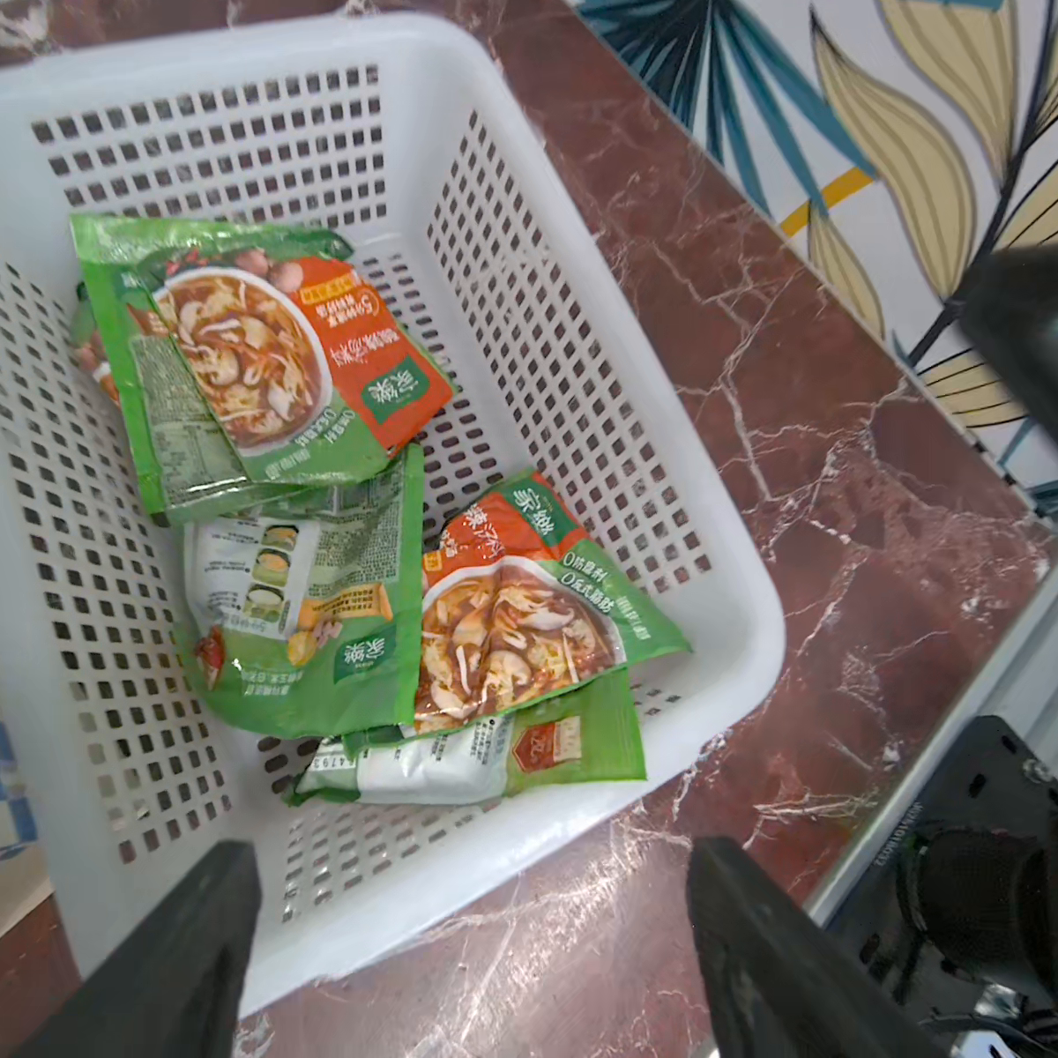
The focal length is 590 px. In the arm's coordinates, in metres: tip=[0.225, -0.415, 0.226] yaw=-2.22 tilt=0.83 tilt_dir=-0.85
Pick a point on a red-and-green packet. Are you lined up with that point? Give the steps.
Red-and-green packet: at (525, 603)
Going straight down, the gripper lands at: (393, 798)
Error right in the image ≈ 0.059 m
Error up in the image ≈ 0.078 m
Image right, in the arm's axes = (cos(yaw), sin(yaw)) = (cos(-2.22), sin(-2.22)) = (-0.605, -0.797)
Image up, in the arm's axes = (-sin(yaw), cos(yaw)) = (0.797, -0.605)
Move = error right * image right + error up * image up = 0.059 * (-0.605, -0.797) + 0.078 * (0.797, -0.605) = (0.026, -0.094) m
New position = tip + move = (0.225, -0.415) + (0.026, -0.094) = (0.251, -0.509) m
Length of the move = sqrt(0.026^2 + (-0.094)^2) = 0.098 m
Lined up (within 0.02 m)? 0.098 >= 0.02, so no
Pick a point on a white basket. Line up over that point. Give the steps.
White basket: at (195, 55)
Going straight down, the gripper lands at: (393, 798)
Error right in the image ≈ -0.105 m
Error up in the image ≈ 0.299 m
Image right, in the arm's axes = (cos(yaw), sin(yaw)) = (cos(-2.22), sin(-2.22)) = (-0.605, -0.797)
Image up, in the arm's axes = (-sin(yaw), cos(yaw)) = (0.797, -0.605)
Move = error right * image right + error up * image up = -0.105 * (-0.605, -0.797) + 0.299 * (0.797, -0.605) = (0.302, -0.097) m
New position = tip + move = (0.225, -0.415) + (0.302, -0.097) = (0.527, -0.512) m
Length of the move = sqrt(0.302^2 + (-0.097)^2) = 0.317 m
Lined up to begin with (within 0.02 m)? 0.317 >= 0.02, so no
